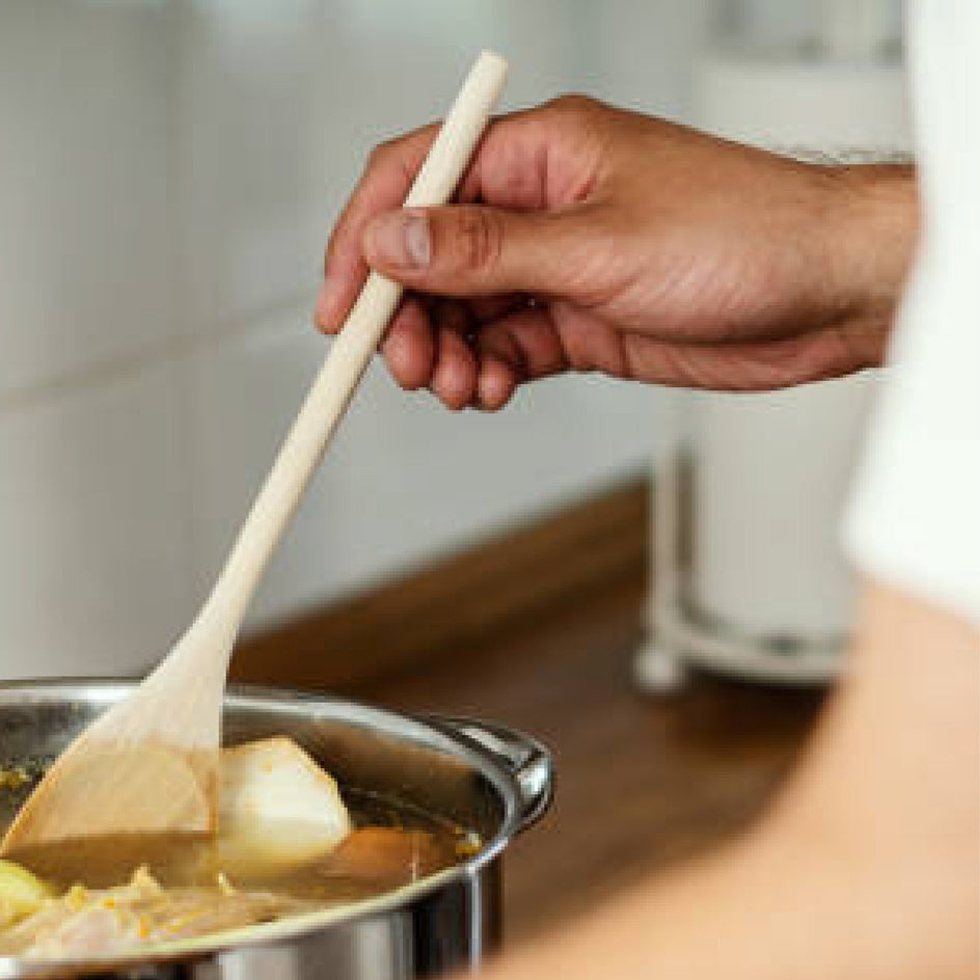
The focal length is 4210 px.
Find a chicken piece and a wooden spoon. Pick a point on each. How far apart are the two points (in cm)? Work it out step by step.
Chicken piece: at (133, 918), depth ≈ 112.5 cm
Wooden spoon: at (179, 700), depth ≈ 121.9 cm
Offset in the image plane ≈ 5.7 cm
Depth offset = 121.9 - 112.5 = 9.4 cm
Distance = √(offset in the image plane² + depth offset²) = √(5.7² + 9.4²) = 11.0 cm
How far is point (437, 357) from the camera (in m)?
1.404
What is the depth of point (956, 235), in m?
0.854
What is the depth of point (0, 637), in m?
1.766
